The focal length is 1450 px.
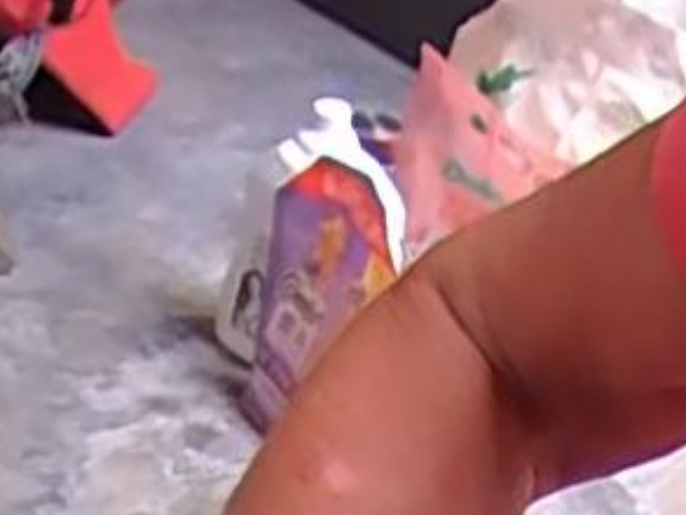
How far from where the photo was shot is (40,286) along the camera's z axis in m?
1.481

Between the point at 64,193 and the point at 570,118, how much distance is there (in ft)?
1.968

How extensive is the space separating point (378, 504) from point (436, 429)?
0.093 ft

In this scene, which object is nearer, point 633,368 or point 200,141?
point 633,368

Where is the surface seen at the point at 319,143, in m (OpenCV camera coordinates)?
(-0.022, -0.100, 1.295)

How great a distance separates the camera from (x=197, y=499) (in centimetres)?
121.4

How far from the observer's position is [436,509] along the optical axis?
1.140 ft

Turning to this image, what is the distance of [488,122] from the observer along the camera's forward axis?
56.97 inches

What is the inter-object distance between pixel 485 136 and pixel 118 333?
40.9 cm

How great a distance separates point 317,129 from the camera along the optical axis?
1.296 m

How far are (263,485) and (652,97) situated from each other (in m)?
1.060

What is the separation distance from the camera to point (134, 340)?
1438mm

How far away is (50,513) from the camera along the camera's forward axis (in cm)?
117.3

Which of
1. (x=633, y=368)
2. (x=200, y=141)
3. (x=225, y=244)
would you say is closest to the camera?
(x=633, y=368)

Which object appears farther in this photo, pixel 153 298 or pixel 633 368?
pixel 153 298

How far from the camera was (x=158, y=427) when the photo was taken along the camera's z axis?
4.258ft

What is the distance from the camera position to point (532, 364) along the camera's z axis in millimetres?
363

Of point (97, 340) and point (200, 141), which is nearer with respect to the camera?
point (97, 340)

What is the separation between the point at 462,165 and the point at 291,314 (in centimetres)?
24.4

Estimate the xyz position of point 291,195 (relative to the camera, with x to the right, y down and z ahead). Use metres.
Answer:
(-0.046, -0.055, 1.287)

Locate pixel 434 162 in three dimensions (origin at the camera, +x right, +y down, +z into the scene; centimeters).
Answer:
(8.5, -9.0, 141.5)

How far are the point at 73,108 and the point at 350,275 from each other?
658mm

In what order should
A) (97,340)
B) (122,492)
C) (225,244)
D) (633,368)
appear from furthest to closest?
(225,244), (97,340), (122,492), (633,368)
